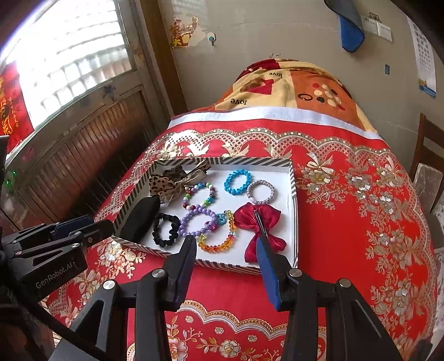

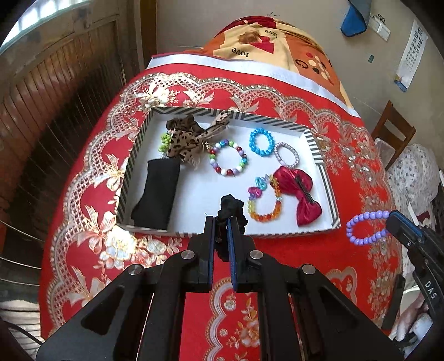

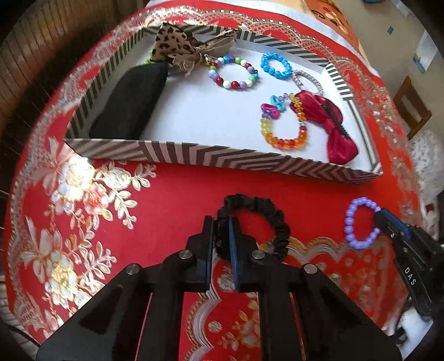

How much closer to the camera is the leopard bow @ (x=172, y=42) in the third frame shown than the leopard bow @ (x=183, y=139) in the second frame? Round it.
11 cm.
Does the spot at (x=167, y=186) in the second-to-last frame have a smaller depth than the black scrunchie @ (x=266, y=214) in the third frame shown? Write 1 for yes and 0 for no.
0
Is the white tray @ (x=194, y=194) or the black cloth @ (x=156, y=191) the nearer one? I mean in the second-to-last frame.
The black cloth.
